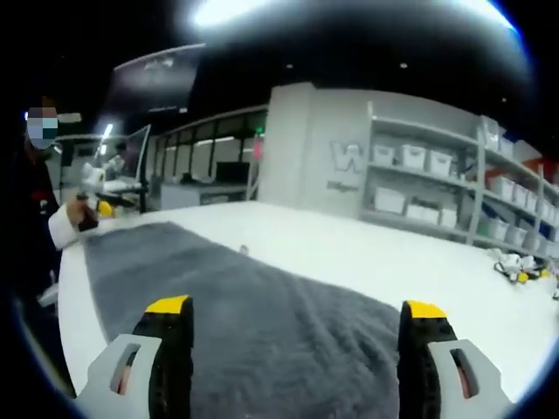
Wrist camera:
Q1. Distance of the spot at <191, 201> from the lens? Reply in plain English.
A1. The depth is 7.3 feet.

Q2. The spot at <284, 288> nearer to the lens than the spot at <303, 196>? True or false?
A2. true

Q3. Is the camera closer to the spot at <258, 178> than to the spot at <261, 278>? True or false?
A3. false

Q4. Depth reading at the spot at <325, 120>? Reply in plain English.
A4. 8.6 feet or so.

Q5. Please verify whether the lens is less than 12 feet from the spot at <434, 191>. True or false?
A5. true

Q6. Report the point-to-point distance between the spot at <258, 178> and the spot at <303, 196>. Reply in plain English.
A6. Roughly 2.6 feet in a straight line.

